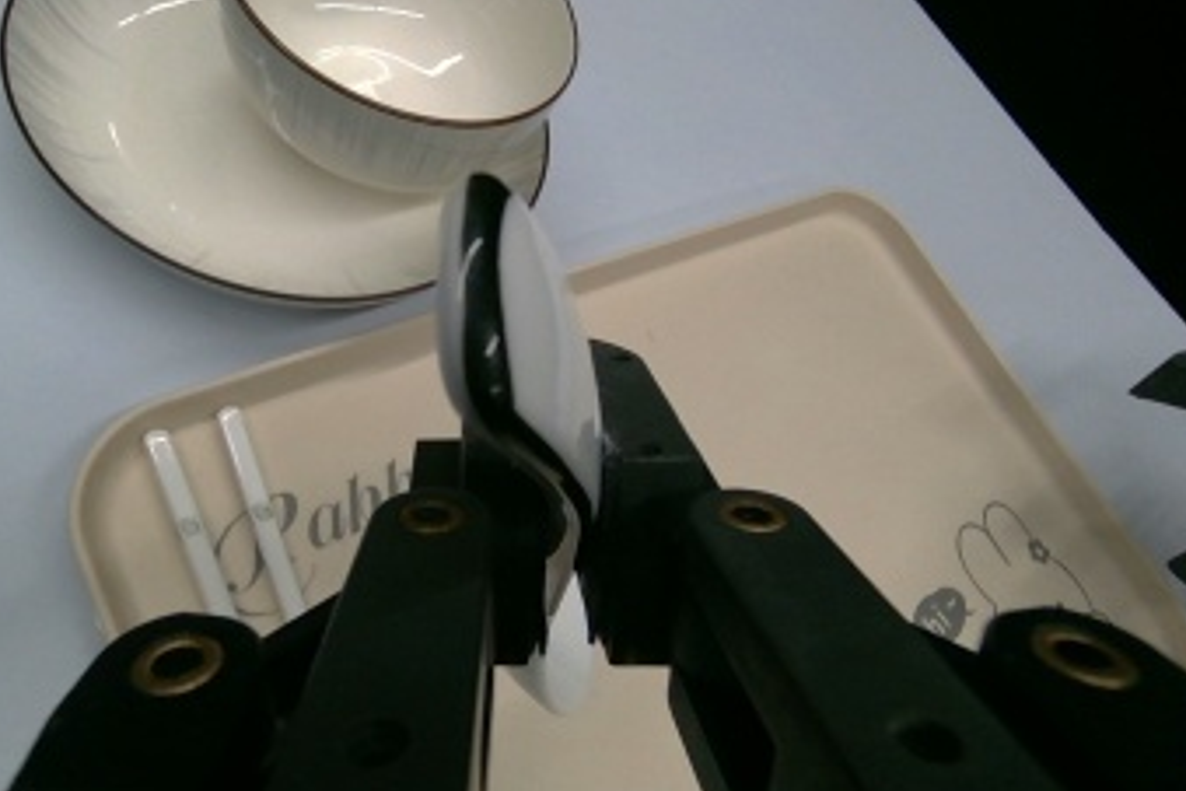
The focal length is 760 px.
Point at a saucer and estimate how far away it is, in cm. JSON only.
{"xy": [155, 145], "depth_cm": 25.9}
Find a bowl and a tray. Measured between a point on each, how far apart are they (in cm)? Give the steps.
Bowl: at (407, 75), depth ≈ 28.0 cm
Tray: at (855, 407), depth ≈ 32.8 cm
Offset across the image ≈ 22.5 cm
Depth offset = 32.8 − 28.0 = 4.8 cm
Distance = √(offset across the image² + depth offset²) = √(22.5² + 4.8²) = 23.0 cm
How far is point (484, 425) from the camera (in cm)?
7.6
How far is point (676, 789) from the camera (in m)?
0.234
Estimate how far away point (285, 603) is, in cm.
21.5
